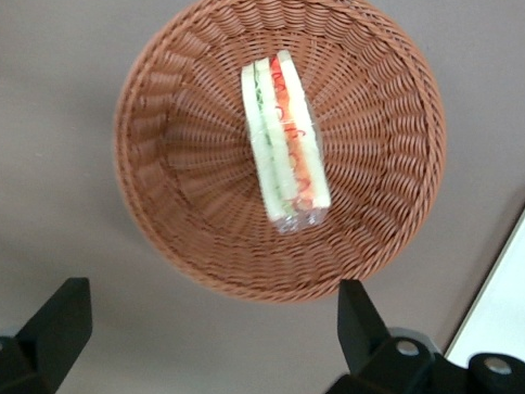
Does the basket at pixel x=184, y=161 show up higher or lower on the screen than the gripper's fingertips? Higher.
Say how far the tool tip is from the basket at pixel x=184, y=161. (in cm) Approximately 26.5 centimetres.
